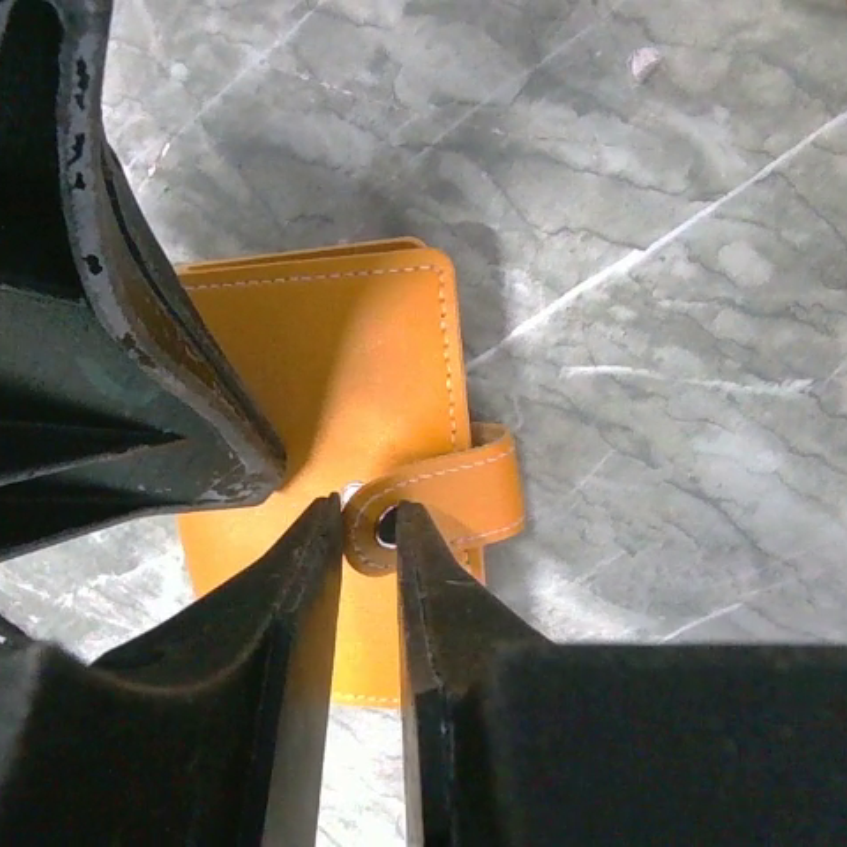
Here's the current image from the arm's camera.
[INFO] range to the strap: 154 mm
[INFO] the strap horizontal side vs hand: right
